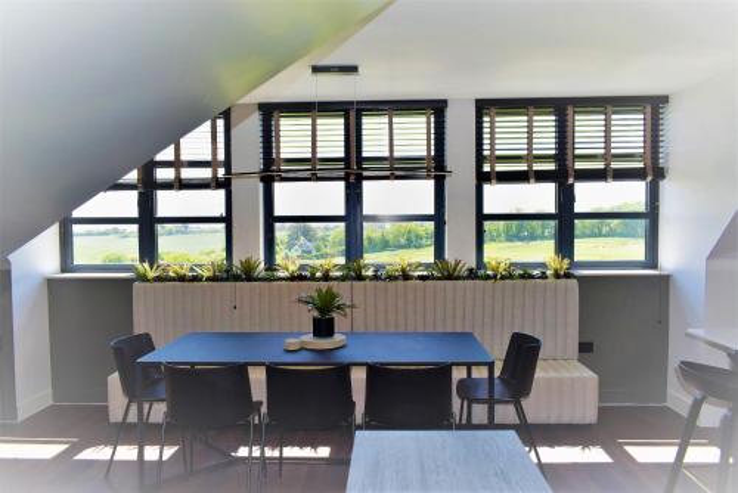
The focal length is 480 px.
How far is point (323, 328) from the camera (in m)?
3.752
